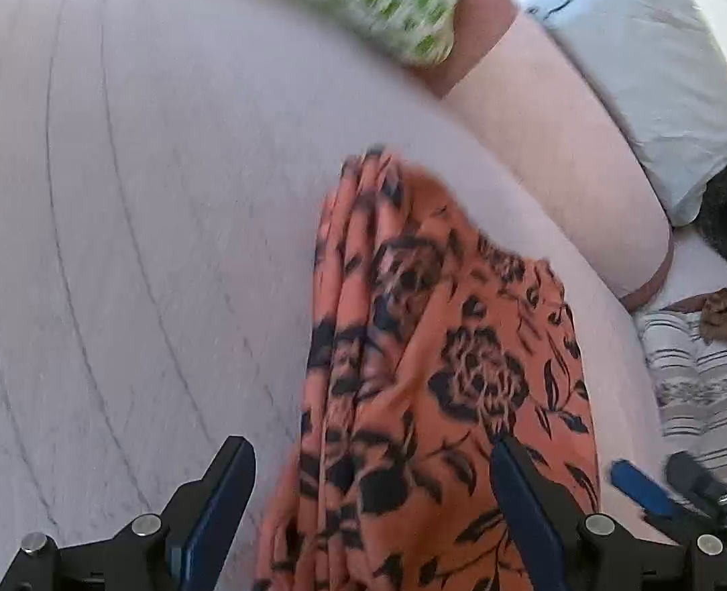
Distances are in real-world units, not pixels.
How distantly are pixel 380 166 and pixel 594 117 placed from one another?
670 mm

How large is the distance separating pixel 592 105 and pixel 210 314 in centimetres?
81.1

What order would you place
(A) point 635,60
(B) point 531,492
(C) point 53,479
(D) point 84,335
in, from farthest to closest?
(A) point 635,60 > (D) point 84,335 > (C) point 53,479 > (B) point 531,492

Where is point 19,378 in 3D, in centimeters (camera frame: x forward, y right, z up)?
(12.7, -14.7, -3.1)

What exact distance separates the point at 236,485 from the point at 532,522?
0.235 feet

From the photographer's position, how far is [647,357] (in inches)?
30.54

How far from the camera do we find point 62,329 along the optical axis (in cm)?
14.9

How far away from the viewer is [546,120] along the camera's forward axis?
0.634 meters

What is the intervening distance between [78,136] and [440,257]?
22.1 cm

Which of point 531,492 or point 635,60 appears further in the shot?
point 635,60

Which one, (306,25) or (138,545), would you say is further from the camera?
(306,25)

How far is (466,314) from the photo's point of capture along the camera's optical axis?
225 millimetres

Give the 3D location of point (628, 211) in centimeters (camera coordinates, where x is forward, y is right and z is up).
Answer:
(75.6, 57.7, 19.7)

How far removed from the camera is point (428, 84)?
592mm

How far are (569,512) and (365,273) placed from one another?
15.2 cm

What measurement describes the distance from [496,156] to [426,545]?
2.159ft

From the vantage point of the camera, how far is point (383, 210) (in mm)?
224

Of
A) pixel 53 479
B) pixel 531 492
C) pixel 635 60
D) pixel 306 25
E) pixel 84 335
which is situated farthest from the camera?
pixel 635 60

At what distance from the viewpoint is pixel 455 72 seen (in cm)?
58.0

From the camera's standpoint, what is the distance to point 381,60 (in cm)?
46.8

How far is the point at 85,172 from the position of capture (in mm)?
176

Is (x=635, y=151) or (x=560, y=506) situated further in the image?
(x=635, y=151)

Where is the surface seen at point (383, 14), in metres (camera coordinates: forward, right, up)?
(0.412, 0.022, 0.342)
